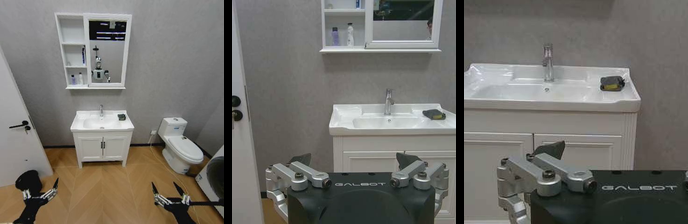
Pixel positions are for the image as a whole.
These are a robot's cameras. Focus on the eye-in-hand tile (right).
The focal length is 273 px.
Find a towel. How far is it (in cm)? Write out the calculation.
Location: (611, 83)
Edge pixels: (600, 83), (625, 83)
Span in the image = 625 - 600 = 25 px
Real span ≈ 11.4 cm
Depth = focal length · real span / span in the image = 273 · 11.4 / 25 = 124.5 cm
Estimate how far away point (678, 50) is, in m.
1.434
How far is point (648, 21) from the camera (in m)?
1.390
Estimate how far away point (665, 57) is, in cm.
143.9
